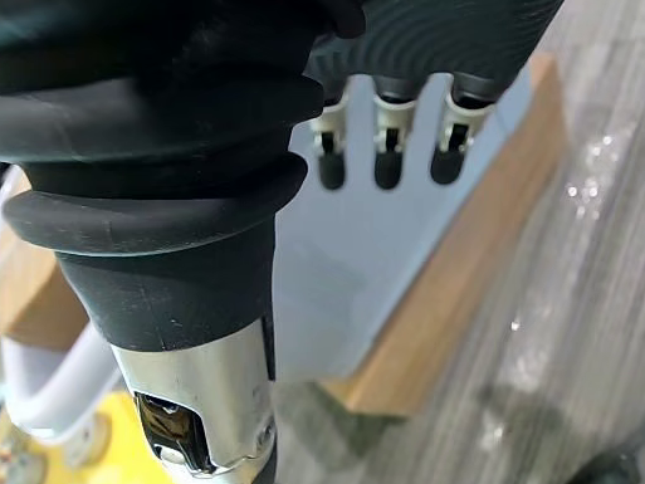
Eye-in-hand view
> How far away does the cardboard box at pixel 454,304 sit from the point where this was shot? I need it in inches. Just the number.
21.6
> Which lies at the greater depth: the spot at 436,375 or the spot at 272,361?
spot at 436,375
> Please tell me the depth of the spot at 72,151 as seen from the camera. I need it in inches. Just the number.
1.9
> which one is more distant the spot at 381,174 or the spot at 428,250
spot at 428,250
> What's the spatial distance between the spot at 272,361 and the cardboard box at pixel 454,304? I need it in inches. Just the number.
20.2
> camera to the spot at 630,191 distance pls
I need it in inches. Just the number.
21.6
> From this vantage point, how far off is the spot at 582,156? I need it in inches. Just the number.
23.8
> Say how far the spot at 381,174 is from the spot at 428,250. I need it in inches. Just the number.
11.6
